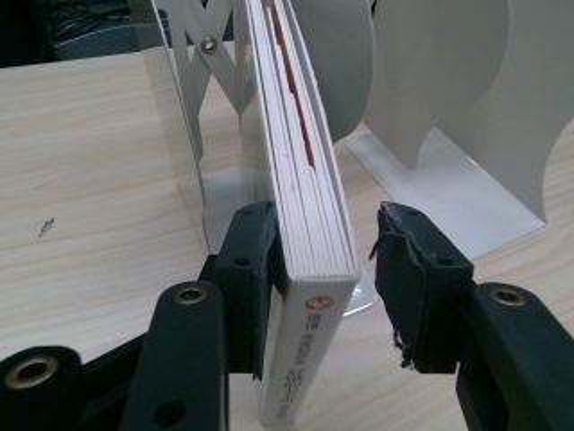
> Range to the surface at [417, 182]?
Looks like 29 cm.
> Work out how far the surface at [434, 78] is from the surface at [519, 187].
The distance is about 11 cm.
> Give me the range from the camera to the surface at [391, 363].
It's 20 cm away.
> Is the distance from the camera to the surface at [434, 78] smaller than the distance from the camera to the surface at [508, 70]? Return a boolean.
True
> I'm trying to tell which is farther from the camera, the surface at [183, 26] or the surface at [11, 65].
It's the surface at [11, 65].
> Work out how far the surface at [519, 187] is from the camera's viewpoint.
Approximately 28 cm.
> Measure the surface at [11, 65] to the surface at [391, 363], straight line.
147 cm
